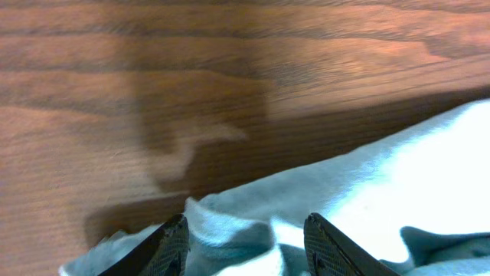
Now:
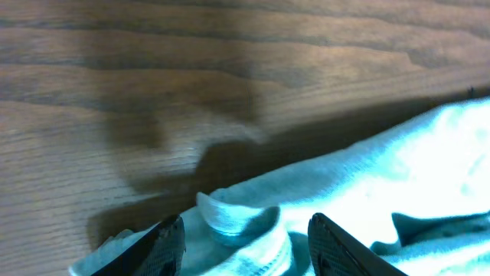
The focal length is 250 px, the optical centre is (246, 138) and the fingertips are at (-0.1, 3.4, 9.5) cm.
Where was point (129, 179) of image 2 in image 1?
[121, 180]
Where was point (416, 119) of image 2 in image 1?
[434, 120]
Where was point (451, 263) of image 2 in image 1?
out of view
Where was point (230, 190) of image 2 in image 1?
[219, 197]
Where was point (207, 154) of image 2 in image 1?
[194, 157]
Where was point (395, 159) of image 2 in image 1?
[401, 166]
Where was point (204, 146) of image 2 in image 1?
[190, 147]
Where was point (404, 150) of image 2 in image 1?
[413, 156]
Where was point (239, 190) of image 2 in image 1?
[228, 197]
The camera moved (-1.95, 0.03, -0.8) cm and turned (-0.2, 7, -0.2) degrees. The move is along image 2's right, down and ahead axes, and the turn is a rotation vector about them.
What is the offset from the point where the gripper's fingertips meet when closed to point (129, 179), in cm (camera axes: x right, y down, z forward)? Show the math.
Match in image 1: (121, 180)
Lens distortion: small
With the camera's turn undone = (121, 180) rotated by (0.2, -7, 0.2) degrees = (80, 182)
Parallax in x = 80 − 129 = -49 px
Pixels from centre = 80 − 246 = -166 px
Depth = (focal length × move right − pixels from centre × move ahead) ÷ parallax = (250 × (-1.95) − (-166) × (-0.8)) ÷ (-49) = (-487.5 − 132.8) ÷ (-49) = -620.3 ÷ (-49) = 12.7 cm
Right of the camera = (x − centre x) × depth ÷ focal length = (129 − 246) × 12.7 ÷ 250 = -5.9 cm
Down from the camera = (y − centre y) × depth ÷ focal length = (179 − 138) × 12.7 ÷ 250 = 2.1 cm
From the fingertips = (right, down, depth) − fingertips = (-5.9, 2.1, 12.7) − (-0.1, 3.4, 9.5) = (-5.8, -1.3, 3.2) cm
Between the fingers? no
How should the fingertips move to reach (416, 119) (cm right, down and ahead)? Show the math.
Match in image 1: (434, 120)
Lens distortion: small
With the camera's turn undone = (434, 120) rotated by (0.2, -7, 0.2) degrees = (390, 121)
Parallax in x = 390 − 416 = -26 px
Pixels from centre = 390 − 246 = 144 px
Depth = (focal length × move right − pixels from centre × move ahead) ÷ parallax = (250 × (-1.95) − 144 × (-0.8)) ÷ (-26) = (-487.5 − (-115.2)) ÷ (-26) = -372.3 ÷ (-26) = 14.3 cm
Right of the camera ≈ 9.9 cm
Down from the camera ≈ -1.1 cm
From the fingertips = (right, down, depth) − fingertips = (9.9, -1.1, 14.3) − (-0.1, 3.4, 9.5) = (10.0, -4.5, 4.8) cm
Between the fingers? no
